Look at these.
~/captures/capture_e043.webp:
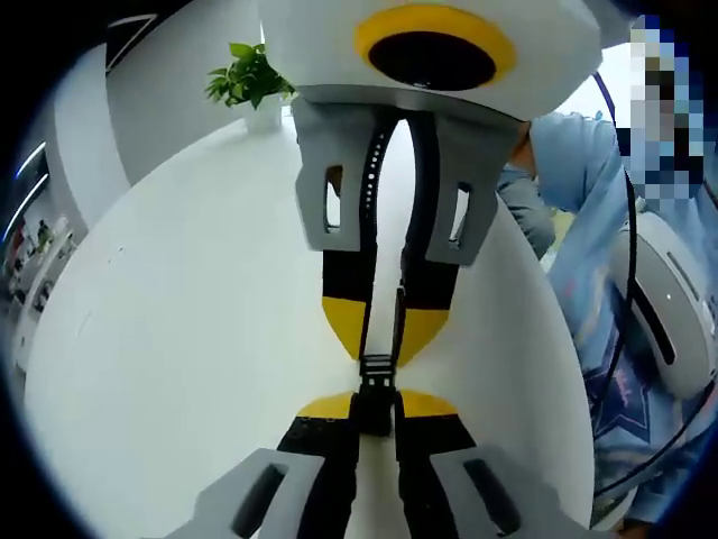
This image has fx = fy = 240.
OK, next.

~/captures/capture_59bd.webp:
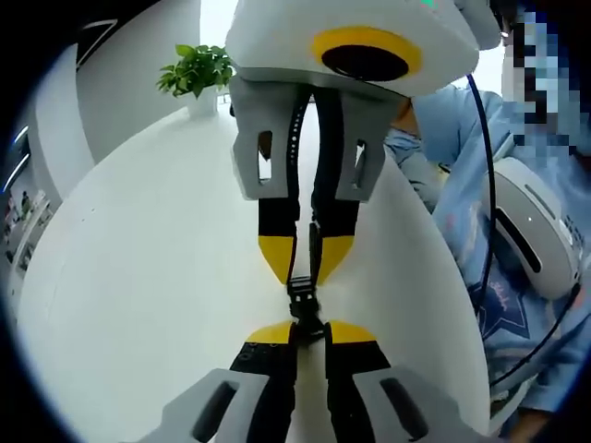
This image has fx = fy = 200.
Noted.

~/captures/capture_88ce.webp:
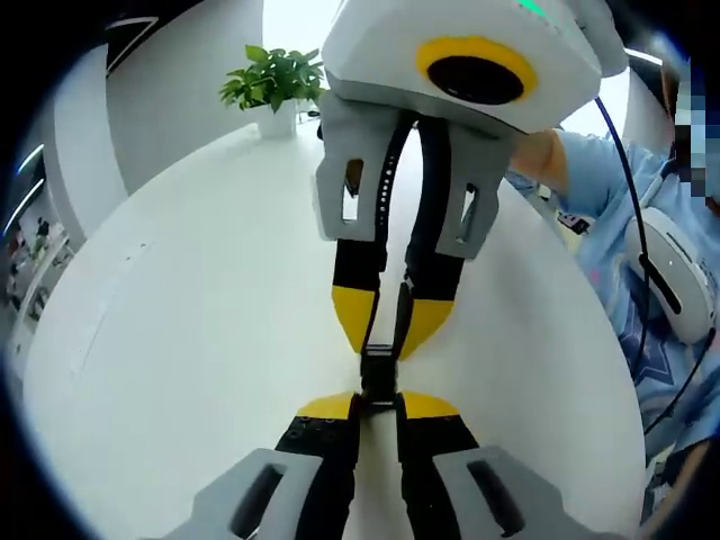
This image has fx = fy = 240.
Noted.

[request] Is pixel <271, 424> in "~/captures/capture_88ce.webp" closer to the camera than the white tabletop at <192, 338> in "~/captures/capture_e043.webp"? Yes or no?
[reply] Yes
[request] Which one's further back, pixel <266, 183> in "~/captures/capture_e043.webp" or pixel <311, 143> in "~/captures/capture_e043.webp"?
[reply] Pixel <266, 183> in "~/captures/capture_e043.webp"
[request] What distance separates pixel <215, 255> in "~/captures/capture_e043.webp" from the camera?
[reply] Approximately 207 millimetres
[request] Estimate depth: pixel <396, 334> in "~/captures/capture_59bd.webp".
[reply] Approximately 118 millimetres
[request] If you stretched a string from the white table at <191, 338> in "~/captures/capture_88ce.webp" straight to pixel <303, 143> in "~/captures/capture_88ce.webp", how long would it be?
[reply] Approximately 567 millimetres
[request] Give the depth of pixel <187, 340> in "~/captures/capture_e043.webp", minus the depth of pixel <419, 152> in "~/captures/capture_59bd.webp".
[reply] -619 millimetres
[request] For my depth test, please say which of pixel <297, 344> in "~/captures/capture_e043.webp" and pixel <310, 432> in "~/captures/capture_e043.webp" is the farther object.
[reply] Pixel <297, 344> in "~/captures/capture_e043.webp"
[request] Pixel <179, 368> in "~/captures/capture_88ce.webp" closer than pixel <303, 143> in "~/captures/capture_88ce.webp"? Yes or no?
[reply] Yes
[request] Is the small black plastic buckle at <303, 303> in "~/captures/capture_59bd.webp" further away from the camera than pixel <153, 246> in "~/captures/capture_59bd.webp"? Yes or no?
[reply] No
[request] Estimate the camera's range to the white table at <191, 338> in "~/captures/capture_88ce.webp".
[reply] Approximately 142 millimetres
